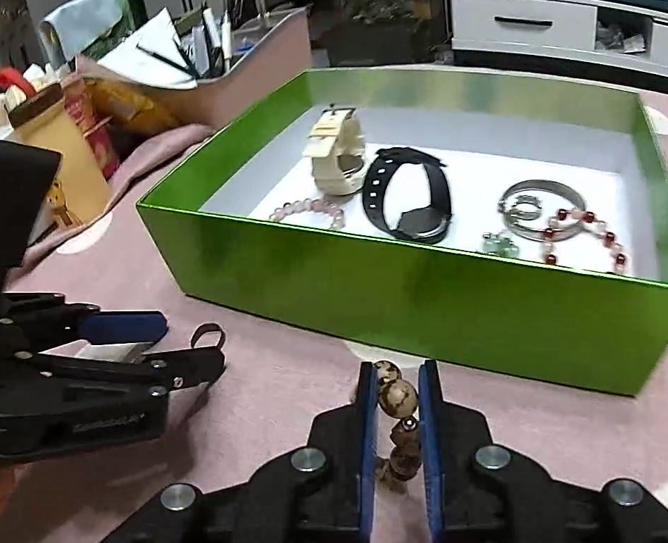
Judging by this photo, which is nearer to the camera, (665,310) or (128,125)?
(665,310)

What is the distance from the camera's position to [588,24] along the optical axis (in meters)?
1.26

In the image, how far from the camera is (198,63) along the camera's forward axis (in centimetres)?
45.3

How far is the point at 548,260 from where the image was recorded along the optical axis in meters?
0.23

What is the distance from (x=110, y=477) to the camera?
0.19 m

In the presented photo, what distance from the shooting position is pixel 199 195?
0.28 metres

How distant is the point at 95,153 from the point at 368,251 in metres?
0.42

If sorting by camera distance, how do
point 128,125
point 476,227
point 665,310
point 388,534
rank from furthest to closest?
1. point 128,125
2. point 476,227
3. point 388,534
4. point 665,310

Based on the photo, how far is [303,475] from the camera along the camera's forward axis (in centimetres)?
7.2

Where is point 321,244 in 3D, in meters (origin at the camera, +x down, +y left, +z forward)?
(-0.011, 0.005, 0.179)

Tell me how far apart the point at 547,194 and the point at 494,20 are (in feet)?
5.19

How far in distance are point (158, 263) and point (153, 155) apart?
17.2 centimetres

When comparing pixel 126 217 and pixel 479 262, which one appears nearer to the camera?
pixel 479 262

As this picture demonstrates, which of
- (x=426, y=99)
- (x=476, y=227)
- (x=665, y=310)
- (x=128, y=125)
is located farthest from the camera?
(x=128, y=125)

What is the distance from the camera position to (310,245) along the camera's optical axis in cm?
18.2

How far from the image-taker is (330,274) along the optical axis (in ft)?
0.63

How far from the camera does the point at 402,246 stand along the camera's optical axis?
159mm

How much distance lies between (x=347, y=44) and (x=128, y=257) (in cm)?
161.1

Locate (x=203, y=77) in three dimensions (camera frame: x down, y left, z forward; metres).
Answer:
(-0.223, 0.159, 0.457)

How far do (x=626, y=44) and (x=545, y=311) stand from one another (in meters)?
1.82

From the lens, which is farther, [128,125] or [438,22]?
[438,22]

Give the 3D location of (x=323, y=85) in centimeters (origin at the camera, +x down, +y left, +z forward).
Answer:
(-15.9, 1.3, 35.0)

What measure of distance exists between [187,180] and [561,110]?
266 mm
